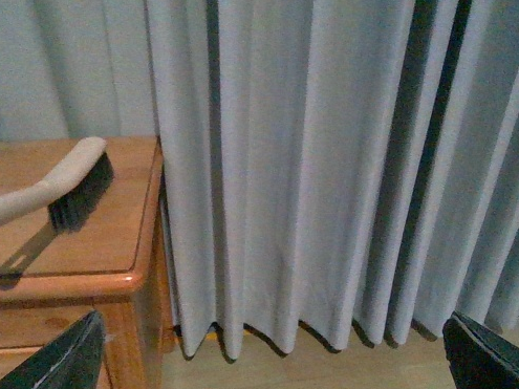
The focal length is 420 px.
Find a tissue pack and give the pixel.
This photo doesn't show any tissue pack.
